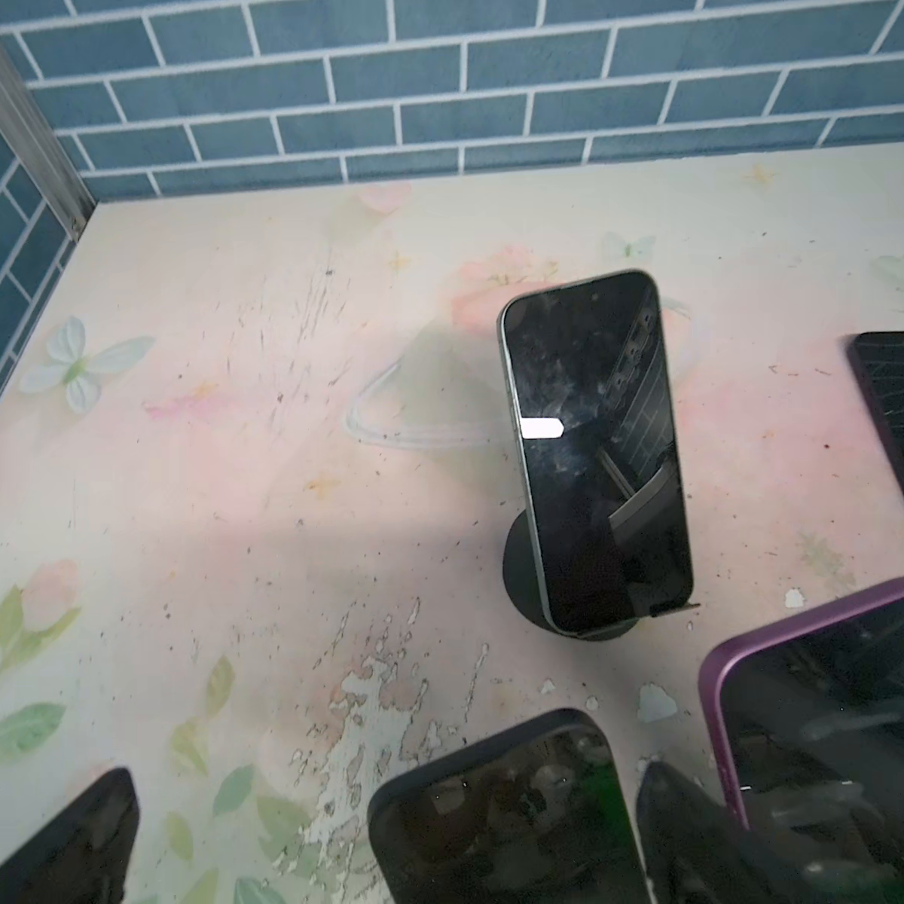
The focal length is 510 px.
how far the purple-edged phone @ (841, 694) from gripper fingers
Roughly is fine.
13 centimetres
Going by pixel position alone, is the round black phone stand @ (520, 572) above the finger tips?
Yes
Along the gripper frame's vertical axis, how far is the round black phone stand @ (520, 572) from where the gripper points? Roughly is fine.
Down: 9 centimetres
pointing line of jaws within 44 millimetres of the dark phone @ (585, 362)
No
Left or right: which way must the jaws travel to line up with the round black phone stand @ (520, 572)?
Right
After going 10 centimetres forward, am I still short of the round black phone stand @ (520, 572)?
Yes
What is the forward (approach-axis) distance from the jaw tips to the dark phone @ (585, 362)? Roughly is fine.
16 centimetres
